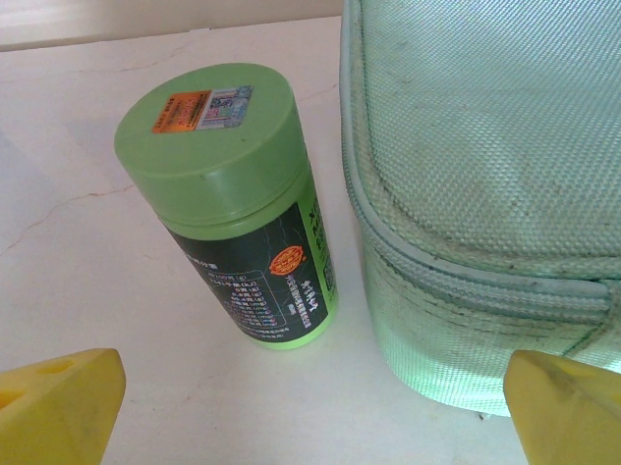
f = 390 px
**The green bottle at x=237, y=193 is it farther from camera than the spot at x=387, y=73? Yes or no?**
no

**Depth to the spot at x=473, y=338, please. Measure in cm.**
Looks like 9.8 cm.

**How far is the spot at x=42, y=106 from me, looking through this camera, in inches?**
About 13.7 in.

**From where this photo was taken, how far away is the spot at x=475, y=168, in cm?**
9.4 cm, roughly.

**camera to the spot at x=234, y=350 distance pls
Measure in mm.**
Close to 171 mm.

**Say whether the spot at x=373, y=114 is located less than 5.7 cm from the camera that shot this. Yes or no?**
no

